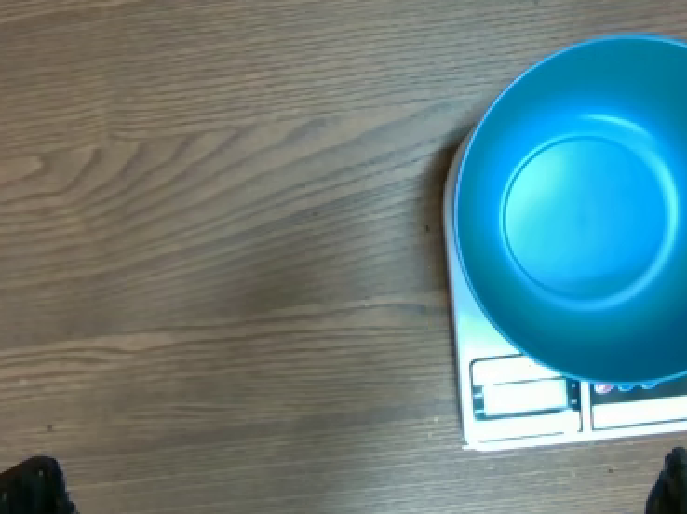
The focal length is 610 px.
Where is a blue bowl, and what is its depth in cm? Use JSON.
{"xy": [632, 185], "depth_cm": 35.6}
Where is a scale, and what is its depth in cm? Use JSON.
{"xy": [527, 408], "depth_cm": 38.0}
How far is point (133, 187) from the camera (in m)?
0.391
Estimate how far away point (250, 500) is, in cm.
40.1
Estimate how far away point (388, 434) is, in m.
0.397
